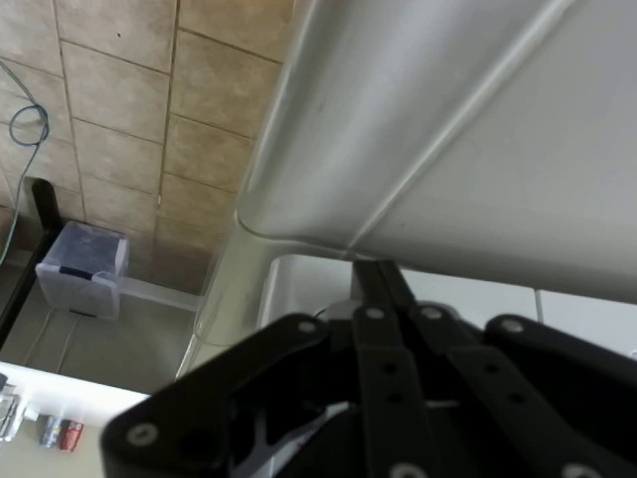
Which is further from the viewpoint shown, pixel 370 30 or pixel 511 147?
pixel 511 147

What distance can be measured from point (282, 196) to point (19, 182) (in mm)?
2080

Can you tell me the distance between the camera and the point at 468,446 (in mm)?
87

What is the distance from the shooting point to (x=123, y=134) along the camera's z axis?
1583 millimetres

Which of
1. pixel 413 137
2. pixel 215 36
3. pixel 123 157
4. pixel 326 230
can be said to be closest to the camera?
pixel 413 137

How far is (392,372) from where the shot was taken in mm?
96

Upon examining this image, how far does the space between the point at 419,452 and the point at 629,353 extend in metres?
0.145

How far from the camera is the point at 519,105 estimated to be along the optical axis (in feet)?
0.461

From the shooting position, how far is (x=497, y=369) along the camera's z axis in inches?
3.91

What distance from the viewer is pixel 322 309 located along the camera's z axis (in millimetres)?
175

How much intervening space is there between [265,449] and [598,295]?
17.9 centimetres

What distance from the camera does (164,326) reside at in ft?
8.229

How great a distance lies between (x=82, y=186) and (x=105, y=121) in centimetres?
44.2

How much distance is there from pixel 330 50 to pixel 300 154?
0.041 metres

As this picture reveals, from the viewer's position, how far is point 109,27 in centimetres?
123.5

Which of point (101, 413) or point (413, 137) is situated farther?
point (101, 413)

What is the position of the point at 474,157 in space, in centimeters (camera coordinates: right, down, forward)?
(5.0, -2.6, 15.9)

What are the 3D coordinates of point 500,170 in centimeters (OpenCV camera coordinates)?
(5.9, -2.2, 16.3)

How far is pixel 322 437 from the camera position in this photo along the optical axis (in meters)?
0.087

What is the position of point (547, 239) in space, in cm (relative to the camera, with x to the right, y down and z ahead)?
(8.7, 0.0, 19.4)

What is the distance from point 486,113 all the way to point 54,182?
204.2cm

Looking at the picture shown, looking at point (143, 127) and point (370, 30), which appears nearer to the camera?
point (370, 30)

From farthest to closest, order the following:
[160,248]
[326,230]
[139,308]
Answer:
[139,308], [160,248], [326,230]
